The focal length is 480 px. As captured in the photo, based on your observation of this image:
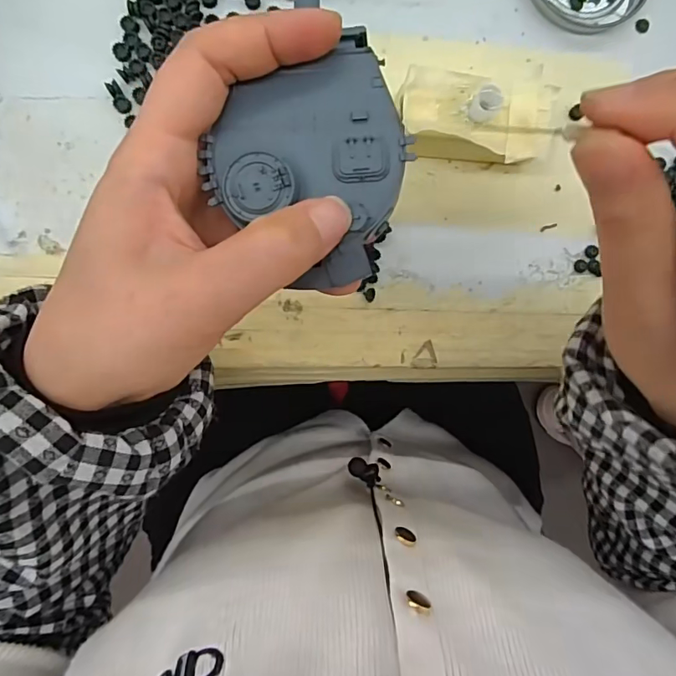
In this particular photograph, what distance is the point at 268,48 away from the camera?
14.4 centimetres

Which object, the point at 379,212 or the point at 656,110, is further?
the point at 379,212

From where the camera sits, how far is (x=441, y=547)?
22.9 cm

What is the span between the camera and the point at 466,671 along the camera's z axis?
180 millimetres

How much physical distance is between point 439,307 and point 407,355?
0.113ft

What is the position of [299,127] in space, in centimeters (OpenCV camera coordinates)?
(-1.2, -7.0, 15.4)

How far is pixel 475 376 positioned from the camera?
0.287 meters

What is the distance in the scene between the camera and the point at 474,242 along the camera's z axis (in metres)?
0.277

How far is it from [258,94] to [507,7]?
0.684 ft

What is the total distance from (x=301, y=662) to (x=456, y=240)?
0.706 ft

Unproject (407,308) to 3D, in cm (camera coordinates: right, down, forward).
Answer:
(4.1, -1.8, 27.8)

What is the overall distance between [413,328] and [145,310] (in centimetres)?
17.3

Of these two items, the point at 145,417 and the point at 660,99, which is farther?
the point at 145,417

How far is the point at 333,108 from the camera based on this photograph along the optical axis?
15.3 cm

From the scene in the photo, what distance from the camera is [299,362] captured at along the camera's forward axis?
276 mm

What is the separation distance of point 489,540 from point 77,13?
1.129 ft

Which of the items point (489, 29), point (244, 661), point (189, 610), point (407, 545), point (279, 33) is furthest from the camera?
point (489, 29)

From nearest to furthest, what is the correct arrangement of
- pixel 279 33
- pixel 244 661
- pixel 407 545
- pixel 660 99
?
1. pixel 660 99
2. pixel 279 33
3. pixel 244 661
4. pixel 407 545

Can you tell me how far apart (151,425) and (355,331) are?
130 mm

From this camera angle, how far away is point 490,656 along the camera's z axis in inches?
7.28

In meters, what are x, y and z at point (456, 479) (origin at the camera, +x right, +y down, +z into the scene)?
(0.087, 0.101, 0.349)

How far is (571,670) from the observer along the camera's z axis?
18.3cm

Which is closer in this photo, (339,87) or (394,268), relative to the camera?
(339,87)
